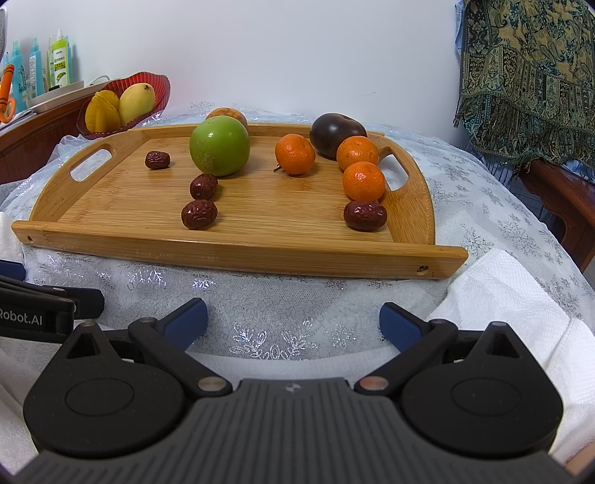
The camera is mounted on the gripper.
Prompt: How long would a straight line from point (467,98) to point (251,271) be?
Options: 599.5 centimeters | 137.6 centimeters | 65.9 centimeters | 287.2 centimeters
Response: 65.9 centimeters

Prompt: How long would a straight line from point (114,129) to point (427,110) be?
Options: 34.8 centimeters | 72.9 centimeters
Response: 72.9 centimeters

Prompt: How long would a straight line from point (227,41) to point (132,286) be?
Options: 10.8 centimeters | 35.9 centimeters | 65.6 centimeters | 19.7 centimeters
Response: 65.6 centimeters

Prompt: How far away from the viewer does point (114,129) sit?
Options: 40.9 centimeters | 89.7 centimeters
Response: 40.9 centimeters

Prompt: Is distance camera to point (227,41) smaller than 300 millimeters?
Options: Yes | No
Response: No

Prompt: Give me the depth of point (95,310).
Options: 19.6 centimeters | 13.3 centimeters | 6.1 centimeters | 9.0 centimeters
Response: 13.3 centimeters

